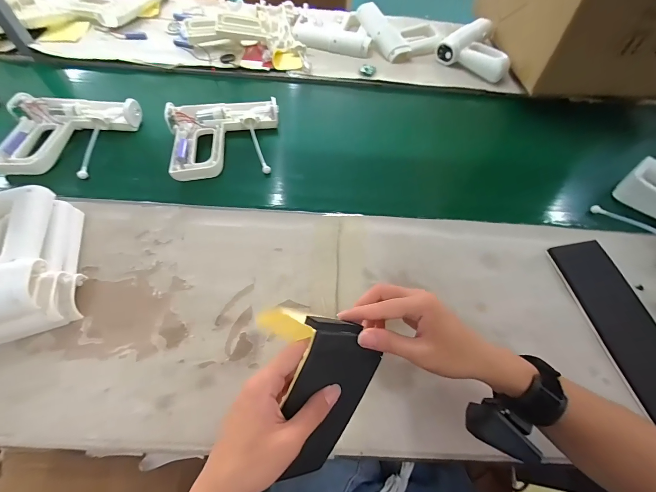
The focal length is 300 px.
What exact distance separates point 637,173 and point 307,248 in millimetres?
608

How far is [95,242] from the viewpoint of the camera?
0.463m

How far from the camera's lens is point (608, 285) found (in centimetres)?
47.3

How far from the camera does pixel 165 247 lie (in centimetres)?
46.9

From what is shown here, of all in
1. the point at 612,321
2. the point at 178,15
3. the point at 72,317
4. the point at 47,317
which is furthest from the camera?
the point at 178,15

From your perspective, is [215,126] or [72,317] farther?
[215,126]

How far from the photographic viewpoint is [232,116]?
1.976ft

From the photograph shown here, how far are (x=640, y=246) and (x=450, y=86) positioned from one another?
510 mm

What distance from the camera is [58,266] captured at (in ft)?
1.351

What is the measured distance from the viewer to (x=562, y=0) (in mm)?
570

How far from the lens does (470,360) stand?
0.914 ft

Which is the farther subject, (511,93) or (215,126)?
(511,93)

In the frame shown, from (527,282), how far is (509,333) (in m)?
0.098

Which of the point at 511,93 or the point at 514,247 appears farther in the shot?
the point at 511,93

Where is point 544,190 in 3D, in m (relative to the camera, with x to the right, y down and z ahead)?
(0.770, -0.196, 1.049)

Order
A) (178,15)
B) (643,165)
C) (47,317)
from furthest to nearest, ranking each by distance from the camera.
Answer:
(178,15) > (643,165) > (47,317)

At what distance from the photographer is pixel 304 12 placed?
846 mm

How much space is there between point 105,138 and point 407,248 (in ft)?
2.011

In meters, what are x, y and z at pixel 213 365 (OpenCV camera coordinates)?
(-0.149, 0.156, 0.392)

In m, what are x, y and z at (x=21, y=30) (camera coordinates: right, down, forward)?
(-0.695, -0.490, 0.681)

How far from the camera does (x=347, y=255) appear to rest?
47.0 cm

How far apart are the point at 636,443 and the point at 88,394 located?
0.588 m

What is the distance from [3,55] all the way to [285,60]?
0.661 metres
